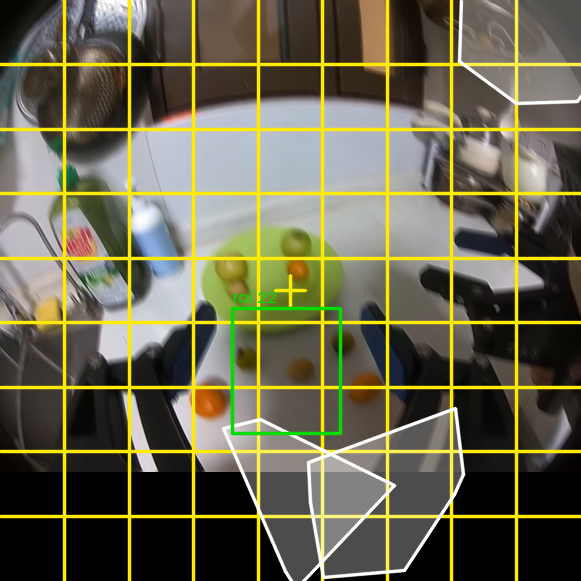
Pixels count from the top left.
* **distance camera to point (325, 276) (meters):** 0.33
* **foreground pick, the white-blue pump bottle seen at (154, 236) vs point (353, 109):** white-blue pump bottle seen at (154, 236)
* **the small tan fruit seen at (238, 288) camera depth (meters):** 0.31
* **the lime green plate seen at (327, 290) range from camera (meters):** 0.31
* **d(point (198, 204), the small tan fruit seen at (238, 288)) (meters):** 0.19
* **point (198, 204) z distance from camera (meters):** 0.40
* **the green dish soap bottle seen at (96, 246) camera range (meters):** 0.23
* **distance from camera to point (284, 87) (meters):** 0.38
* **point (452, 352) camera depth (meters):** 0.22
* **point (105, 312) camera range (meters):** 0.30
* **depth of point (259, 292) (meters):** 0.33
